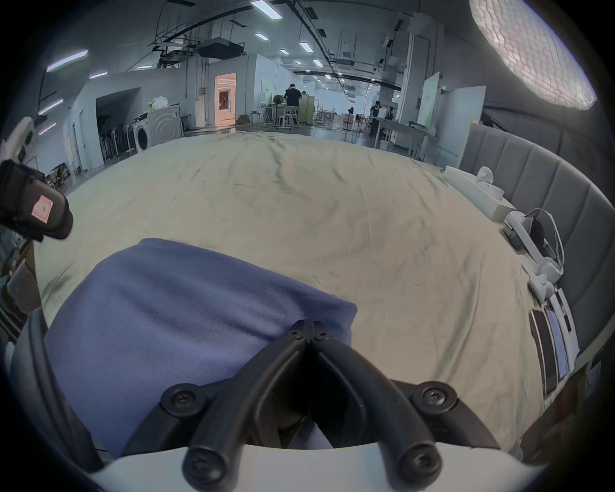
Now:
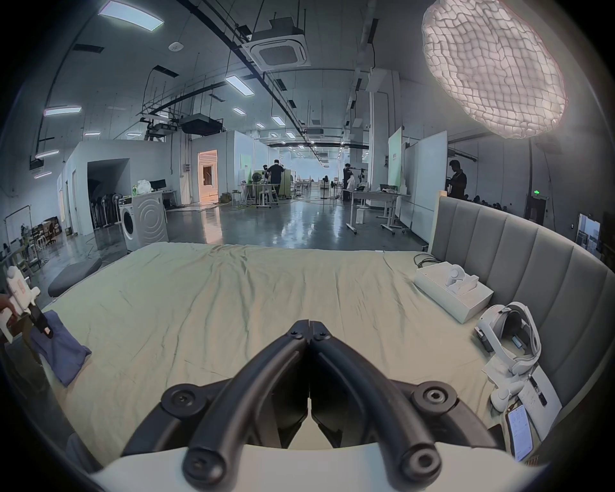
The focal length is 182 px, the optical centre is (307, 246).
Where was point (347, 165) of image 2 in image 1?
[375, 102]
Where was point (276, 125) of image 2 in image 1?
[302, 52]
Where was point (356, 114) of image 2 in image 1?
[391, 53]
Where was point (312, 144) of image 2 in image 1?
[340, 76]
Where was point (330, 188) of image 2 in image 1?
[354, 122]
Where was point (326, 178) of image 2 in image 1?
[351, 109]
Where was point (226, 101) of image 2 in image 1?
[248, 27]
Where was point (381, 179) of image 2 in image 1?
[411, 118]
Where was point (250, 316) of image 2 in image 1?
[282, 158]
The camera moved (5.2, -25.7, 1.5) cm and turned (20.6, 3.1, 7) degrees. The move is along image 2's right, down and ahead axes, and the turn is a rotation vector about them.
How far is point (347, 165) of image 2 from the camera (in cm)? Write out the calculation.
In image 1: (375, 102)
Lens distortion: too large to triangulate
Depth by eye ~ 635.0 cm
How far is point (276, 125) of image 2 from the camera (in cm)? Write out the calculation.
In image 1: (302, 52)
Lens distortion: too large to triangulate
Depth by eye ~ 664.8 cm
